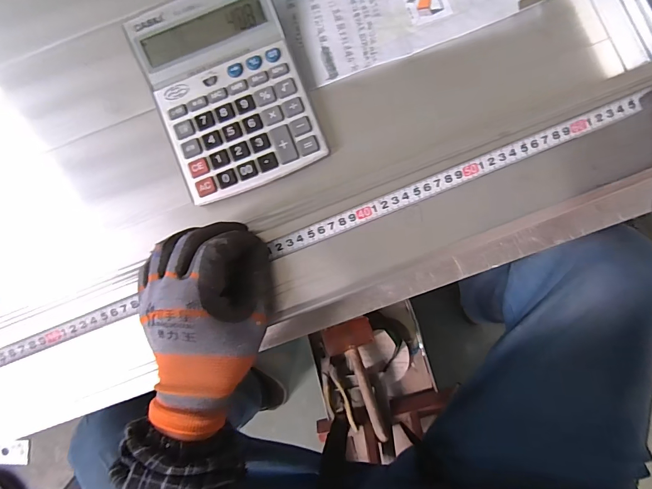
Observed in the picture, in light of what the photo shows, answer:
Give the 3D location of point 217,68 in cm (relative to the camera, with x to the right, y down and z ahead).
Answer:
(-10.8, -17.6, 38.5)

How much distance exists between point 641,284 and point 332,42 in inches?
16.23

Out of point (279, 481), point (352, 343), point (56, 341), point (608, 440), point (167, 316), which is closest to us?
point (167, 316)

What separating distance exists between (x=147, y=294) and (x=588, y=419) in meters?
0.456

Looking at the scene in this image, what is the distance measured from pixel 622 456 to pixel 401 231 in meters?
0.349

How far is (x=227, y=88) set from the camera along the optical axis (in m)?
0.383

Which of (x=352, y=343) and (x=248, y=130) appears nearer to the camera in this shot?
(x=248, y=130)

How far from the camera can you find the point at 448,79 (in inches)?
14.82

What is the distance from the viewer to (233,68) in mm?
384

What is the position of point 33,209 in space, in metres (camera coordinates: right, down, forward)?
(-0.363, -0.044, 0.488)

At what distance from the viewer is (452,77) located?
377mm

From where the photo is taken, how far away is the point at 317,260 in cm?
34.0

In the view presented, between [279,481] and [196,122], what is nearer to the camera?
[196,122]

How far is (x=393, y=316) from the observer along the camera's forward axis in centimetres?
84.8

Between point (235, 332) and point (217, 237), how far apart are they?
75 millimetres

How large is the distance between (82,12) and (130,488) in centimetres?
52.0

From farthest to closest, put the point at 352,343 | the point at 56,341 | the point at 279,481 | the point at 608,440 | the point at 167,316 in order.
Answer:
1. the point at 352,343
2. the point at 279,481
3. the point at 608,440
4. the point at 56,341
5. the point at 167,316

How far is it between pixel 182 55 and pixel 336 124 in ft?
0.553

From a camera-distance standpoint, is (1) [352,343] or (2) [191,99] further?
(1) [352,343]

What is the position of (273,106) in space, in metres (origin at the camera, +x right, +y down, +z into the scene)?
(-0.051, -0.136, 0.379)

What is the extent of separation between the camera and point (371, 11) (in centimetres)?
39.8

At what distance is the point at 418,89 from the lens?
14.77 inches

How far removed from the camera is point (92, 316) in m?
0.348
